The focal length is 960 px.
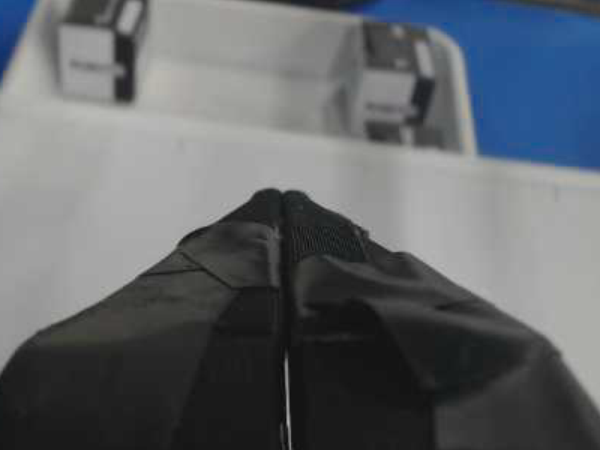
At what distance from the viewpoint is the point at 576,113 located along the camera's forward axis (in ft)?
2.176

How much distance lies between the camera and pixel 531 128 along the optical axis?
64.3 cm

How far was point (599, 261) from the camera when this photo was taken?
473mm

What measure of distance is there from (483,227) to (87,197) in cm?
19.5

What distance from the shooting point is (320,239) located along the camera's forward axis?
134 mm

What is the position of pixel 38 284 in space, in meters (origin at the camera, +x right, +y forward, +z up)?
(-0.114, 0.415, -0.026)

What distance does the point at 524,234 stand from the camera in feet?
1.568

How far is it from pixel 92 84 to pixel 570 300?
12.66 inches

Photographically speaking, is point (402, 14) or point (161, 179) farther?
point (402, 14)

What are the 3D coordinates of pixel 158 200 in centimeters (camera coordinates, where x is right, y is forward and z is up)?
(-6.8, 45.8, 1.2)

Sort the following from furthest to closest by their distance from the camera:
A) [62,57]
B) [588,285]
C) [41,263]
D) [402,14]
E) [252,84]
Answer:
[402,14] → [252,84] → [62,57] → [588,285] → [41,263]

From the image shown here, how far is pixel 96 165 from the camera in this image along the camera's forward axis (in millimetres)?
467

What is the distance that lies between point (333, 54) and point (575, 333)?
28.5 cm

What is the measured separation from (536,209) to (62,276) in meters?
0.239

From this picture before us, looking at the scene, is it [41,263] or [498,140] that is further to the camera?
[498,140]

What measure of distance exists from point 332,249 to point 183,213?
330mm

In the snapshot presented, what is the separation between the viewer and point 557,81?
686 mm

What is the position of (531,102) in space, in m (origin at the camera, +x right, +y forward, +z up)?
(0.162, 0.664, 0.085)

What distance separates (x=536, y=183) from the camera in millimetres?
503

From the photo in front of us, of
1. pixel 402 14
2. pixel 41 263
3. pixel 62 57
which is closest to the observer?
pixel 41 263

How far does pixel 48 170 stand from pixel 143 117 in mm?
60

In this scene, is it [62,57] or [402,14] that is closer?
[62,57]

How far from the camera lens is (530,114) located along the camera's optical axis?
0.654 meters
